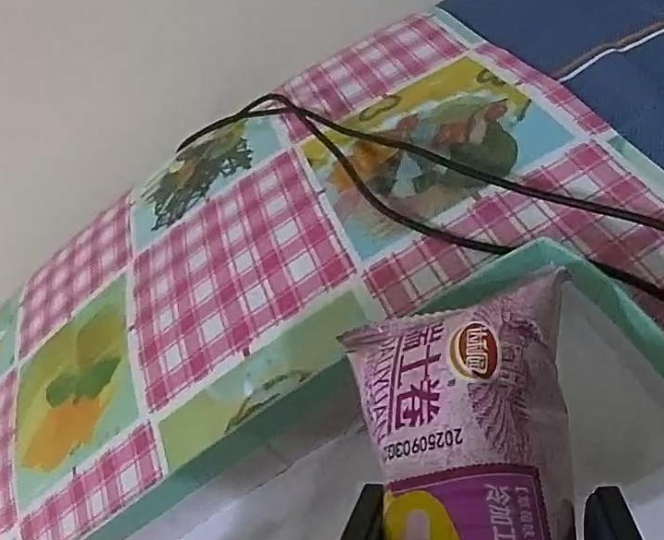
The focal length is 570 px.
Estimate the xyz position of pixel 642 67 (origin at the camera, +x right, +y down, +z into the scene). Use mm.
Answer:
(157, -115, 259)

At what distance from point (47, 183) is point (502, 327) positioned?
15.65 inches

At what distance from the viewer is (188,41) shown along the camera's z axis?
381mm

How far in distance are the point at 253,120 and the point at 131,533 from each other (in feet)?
0.904

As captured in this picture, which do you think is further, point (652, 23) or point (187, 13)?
point (187, 13)

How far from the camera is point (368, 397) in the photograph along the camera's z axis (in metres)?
0.123

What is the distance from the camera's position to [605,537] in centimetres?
8.3

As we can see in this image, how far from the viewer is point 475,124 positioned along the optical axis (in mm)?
276

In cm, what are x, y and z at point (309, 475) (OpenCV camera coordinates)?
(-1.0, 7.4, 20.0)

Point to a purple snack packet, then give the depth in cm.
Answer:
(475, 438), 10.4 cm

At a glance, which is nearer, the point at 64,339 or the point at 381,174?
the point at 381,174

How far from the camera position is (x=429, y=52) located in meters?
0.347

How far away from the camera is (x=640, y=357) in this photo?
0.152 m

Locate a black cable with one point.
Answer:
[610,210]

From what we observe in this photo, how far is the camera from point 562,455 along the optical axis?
0.106 metres

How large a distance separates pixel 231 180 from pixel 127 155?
12.0cm

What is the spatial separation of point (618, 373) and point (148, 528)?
0.187 metres

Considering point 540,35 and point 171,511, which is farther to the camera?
point 540,35

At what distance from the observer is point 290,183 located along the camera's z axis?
12.43 inches
